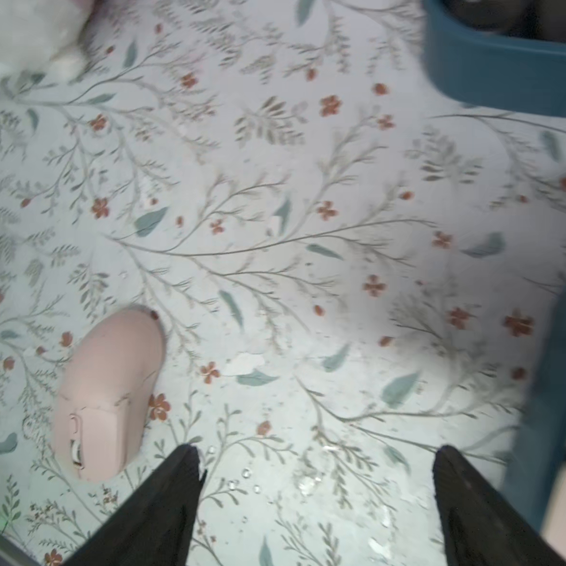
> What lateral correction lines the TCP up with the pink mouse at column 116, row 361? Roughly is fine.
Left: 14 cm.
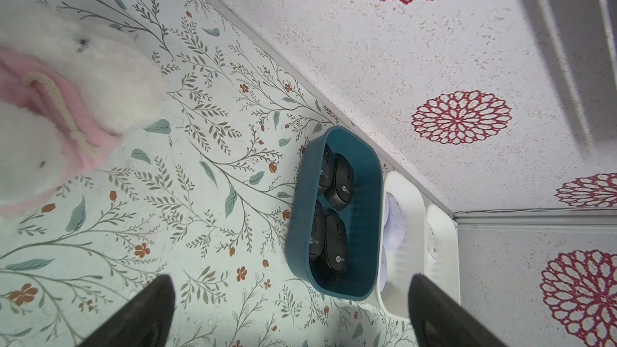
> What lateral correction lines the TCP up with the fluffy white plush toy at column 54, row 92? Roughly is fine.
Left: 17 cm.
